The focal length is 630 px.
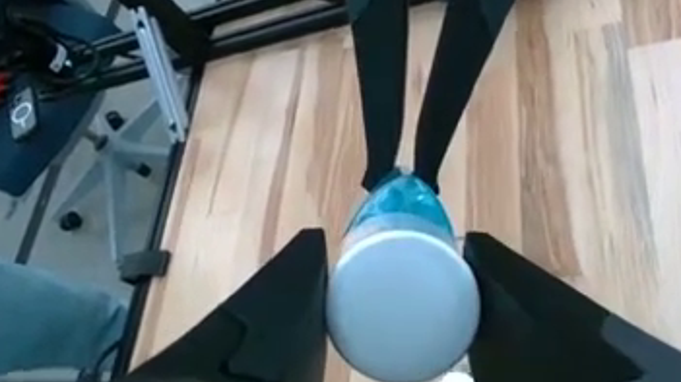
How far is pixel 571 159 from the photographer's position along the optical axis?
0.472m

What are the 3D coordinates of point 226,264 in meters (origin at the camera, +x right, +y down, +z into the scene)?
(-0.107, 0.068, 0.590)

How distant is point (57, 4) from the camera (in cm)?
162.3

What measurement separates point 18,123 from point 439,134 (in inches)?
61.02

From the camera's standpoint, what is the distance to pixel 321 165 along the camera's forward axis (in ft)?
1.927

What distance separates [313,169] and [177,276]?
16.9 cm

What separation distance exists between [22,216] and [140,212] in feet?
1.958

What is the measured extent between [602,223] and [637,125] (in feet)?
0.266

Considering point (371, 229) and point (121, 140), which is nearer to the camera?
point (371, 229)

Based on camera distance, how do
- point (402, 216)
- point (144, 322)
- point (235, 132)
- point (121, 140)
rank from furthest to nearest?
1. point (121, 140)
2. point (235, 132)
3. point (144, 322)
4. point (402, 216)

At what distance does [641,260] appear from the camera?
420mm

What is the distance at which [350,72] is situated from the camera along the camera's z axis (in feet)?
2.039

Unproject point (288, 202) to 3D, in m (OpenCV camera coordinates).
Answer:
(-0.049, 0.010, 0.587)

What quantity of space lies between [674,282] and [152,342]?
44.0 cm

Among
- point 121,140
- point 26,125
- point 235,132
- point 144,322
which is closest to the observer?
point 144,322

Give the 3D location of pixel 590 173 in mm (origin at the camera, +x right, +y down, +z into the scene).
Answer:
(183, -13, 461)

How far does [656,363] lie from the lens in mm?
63

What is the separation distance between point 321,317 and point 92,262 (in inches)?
78.02

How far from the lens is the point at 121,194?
6.154 feet

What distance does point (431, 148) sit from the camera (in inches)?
5.15

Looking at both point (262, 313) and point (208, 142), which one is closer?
point (262, 313)

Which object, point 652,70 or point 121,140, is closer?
point 652,70

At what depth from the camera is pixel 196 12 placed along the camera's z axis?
0.743 m
